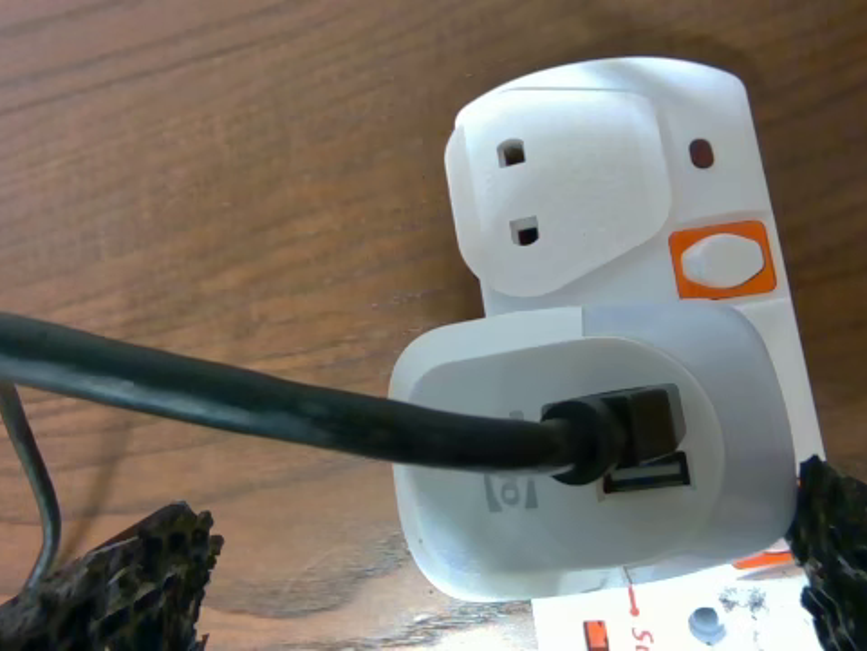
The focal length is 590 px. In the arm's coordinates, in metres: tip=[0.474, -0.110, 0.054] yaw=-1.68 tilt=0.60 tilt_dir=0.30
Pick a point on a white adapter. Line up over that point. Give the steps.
White adapter: at (615, 216)
Going straight down, the gripper lands at: (479, 532)
Error right in the image ~ 0.021 m
Error up in the image ~ 0.062 m
Image right, in the arm's axes = (cos(yaw), sin(yaw)) = (cos(-1.68), sin(-1.68)) = (-0.109, -0.994)
Image up, in the arm's axes = (-sin(yaw), cos(yaw)) = (0.994, -0.109)
Move = error right * image right + error up * image up = 0.021 * (-0.109, -0.994) + 0.062 * (0.994, -0.109) = (0.059, -0.028) m
Goal = tip + move = (0.474, -0.110) + (0.059, -0.028) = (0.533, -0.138) m
Distance to move = sqrt(0.059**2 + (-0.028)**2) = 0.065 m
Already lined up (within 0.02 m)? 0.065 >= 0.02, so no
